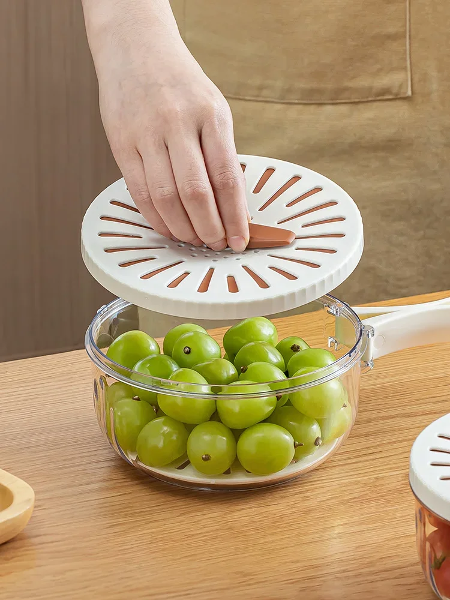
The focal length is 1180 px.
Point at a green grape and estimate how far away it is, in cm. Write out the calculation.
Pixel: (265, 449)
Opposite edges: (237, 454), (293, 443)
Apparent size = √((293 − 237)² + (454 − 443)²) = 57 px
Actual size ≈ 3.0 cm
Distance from the camera = focal length × actual size ÷ apparent size = 1180 × 3.0 ÷ 57 = 62.1 cm
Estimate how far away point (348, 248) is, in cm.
64.7
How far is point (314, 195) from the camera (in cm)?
70.6
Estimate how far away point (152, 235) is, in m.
0.691
